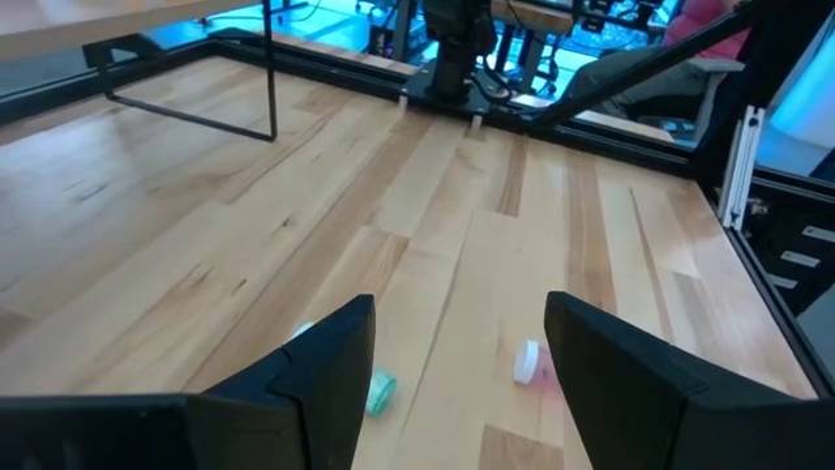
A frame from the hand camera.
Only counting the approach direction, the white cap located at (529, 351) is forward of the fingertip plane by 123 mm.
The planar move that aligns the end effector with the white cap located at (529, 351) is 55 mm to the right and 98 mm down.
